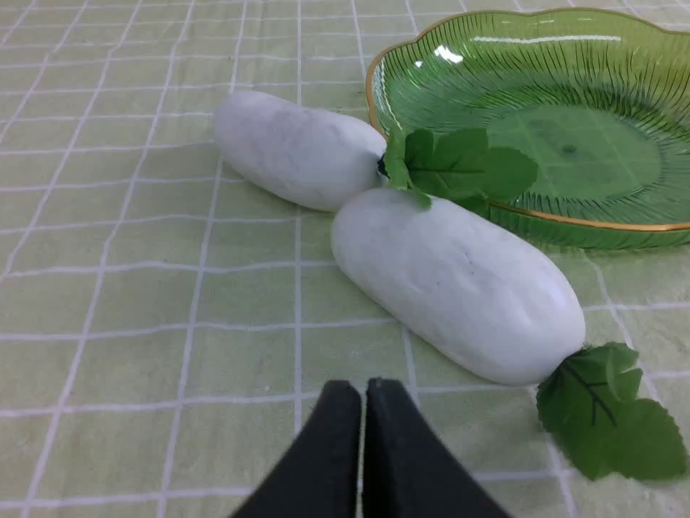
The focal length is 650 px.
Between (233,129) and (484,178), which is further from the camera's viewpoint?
(233,129)

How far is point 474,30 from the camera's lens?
17.19 inches

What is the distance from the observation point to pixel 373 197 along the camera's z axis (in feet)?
0.95

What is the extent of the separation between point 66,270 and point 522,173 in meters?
0.22

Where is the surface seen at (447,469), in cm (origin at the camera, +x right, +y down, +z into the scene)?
(1.3, 2.7, 8.4)

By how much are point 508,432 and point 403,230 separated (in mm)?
89

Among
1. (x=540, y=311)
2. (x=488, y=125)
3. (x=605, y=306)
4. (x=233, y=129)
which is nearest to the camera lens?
(x=540, y=311)

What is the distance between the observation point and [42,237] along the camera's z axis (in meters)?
0.34

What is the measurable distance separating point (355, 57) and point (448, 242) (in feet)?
0.94

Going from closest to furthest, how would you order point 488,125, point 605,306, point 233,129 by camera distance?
point 605,306
point 233,129
point 488,125

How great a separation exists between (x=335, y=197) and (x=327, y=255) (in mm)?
29

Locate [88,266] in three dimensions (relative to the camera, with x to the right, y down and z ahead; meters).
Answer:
(-0.127, 0.004, 0.325)

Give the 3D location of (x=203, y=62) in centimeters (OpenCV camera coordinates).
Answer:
(-10.7, -14.9, 49.6)

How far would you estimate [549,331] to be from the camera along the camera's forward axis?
23.8cm

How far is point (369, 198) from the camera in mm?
290

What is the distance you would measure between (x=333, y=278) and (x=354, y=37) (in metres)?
0.28

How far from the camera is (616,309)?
0.29 m

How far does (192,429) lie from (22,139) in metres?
0.26

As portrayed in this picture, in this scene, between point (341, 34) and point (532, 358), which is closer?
point (532, 358)

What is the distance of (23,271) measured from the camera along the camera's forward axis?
324 mm

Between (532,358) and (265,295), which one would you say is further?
(265,295)

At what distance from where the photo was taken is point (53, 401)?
0.27m

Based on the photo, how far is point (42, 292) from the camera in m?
0.31
